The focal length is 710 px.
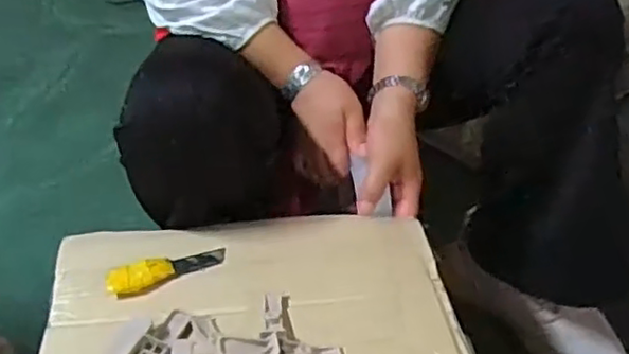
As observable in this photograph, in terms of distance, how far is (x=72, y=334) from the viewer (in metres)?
0.57

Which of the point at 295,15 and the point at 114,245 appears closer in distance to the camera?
the point at 114,245

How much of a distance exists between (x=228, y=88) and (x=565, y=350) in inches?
20.18

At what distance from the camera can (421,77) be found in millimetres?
768

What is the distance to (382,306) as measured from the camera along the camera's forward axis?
24.32 inches

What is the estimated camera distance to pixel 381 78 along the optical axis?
78.9 centimetres

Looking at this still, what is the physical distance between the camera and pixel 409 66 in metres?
0.78

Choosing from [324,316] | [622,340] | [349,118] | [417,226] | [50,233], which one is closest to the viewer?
[324,316]

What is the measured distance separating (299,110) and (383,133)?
0.327ft

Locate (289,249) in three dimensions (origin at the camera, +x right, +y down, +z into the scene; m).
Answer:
(-0.024, 0.067, 0.666)

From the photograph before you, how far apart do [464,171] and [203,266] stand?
16.10 inches

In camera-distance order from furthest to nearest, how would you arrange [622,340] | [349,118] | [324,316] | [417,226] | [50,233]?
[50,233], [622,340], [349,118], [417,226], [324,316]

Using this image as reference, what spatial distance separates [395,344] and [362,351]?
27mm

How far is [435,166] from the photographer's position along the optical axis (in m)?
0.94

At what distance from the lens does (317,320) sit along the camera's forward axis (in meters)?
0.60

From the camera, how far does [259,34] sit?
2.539 feet

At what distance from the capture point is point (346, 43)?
0.82m

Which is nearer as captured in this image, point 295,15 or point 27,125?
point 295,15

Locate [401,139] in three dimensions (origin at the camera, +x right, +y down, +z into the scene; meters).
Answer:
(0.086, -0.038, 0.724)

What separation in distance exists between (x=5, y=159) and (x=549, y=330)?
3.026 feet

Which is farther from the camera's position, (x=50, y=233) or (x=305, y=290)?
(x=50, y=233)

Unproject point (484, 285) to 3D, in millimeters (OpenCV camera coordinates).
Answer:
(216, 139, 944)

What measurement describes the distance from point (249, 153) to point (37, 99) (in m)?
0.69
